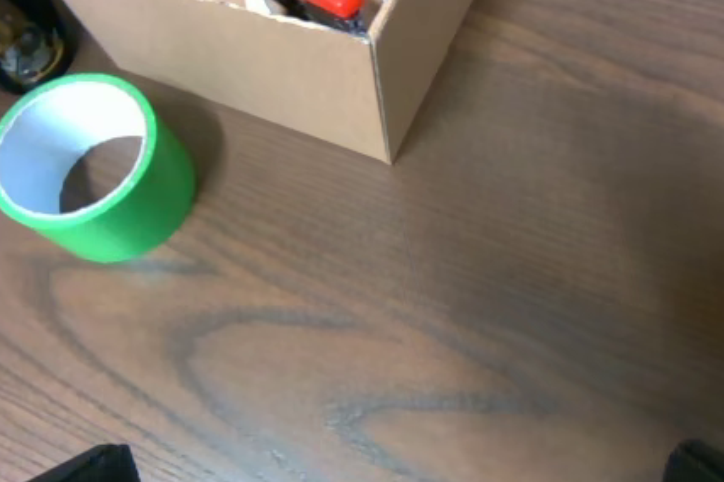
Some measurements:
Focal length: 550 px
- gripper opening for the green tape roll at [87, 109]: 100 millimeters.
